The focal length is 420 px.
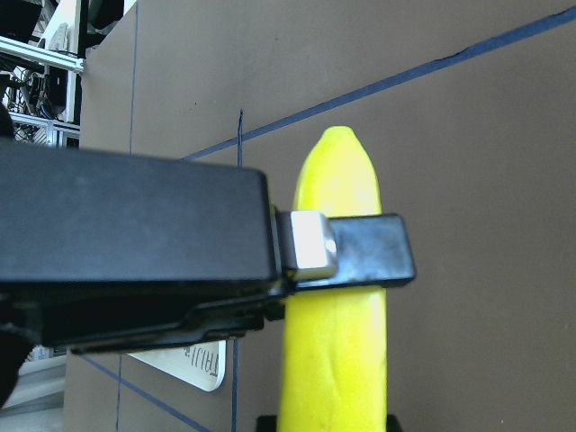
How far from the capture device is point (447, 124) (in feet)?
1.098

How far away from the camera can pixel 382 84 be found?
1.271 ft

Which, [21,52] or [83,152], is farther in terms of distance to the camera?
[21,52]

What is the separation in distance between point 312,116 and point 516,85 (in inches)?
8.25

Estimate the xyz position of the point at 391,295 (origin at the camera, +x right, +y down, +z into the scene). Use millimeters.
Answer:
(89, 71, 362)

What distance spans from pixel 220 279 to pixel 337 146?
0.071 m

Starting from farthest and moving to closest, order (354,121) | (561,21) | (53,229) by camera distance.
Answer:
(354,121) → (561,21) → (53,229)

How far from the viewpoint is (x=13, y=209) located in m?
0.084

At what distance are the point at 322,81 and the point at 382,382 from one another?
1.254 feet

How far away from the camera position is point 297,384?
0.383 feet

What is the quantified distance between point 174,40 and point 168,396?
604mm

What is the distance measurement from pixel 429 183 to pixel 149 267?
294 mm

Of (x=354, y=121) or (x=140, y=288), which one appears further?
(x=354, y=121)

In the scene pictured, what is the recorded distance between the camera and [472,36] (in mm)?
324

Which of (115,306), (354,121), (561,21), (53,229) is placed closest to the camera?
(53,229)

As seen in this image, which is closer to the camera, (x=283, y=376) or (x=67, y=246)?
(x=67, y=246)

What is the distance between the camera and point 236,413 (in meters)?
0.520

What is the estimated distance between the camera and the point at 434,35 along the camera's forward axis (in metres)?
0.350

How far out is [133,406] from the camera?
750 mm

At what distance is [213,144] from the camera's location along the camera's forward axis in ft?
2.005

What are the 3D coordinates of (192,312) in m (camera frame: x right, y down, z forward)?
(-0.028, 0.028, 0.118)

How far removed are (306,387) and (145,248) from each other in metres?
0.059

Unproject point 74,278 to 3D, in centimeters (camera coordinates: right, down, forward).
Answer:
(-4.4, 1.3, 8.5)
